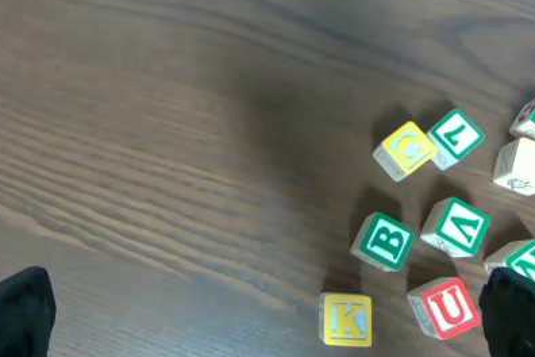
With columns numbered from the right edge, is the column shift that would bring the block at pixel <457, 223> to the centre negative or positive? Positive
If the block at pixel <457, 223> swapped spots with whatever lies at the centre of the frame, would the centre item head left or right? Right
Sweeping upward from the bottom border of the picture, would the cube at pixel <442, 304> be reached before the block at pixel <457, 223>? Yes
